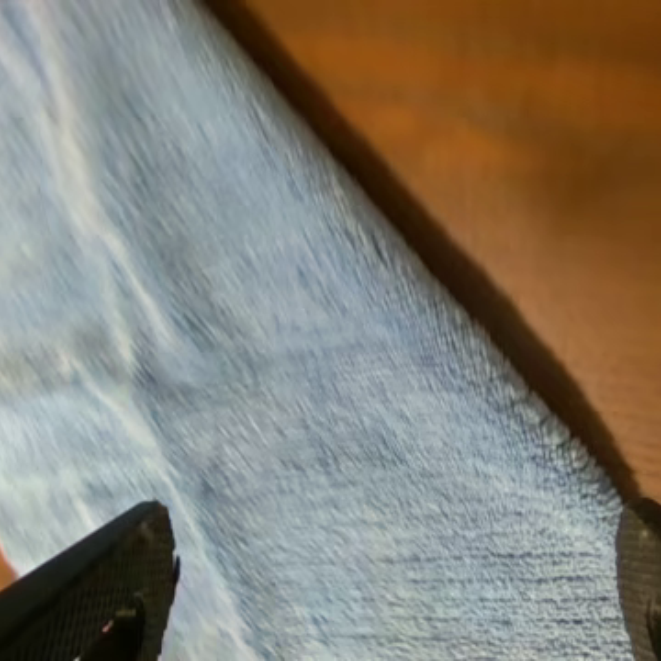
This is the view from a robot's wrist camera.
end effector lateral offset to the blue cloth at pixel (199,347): 0.065 m left
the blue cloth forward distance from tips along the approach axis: 0.110 m
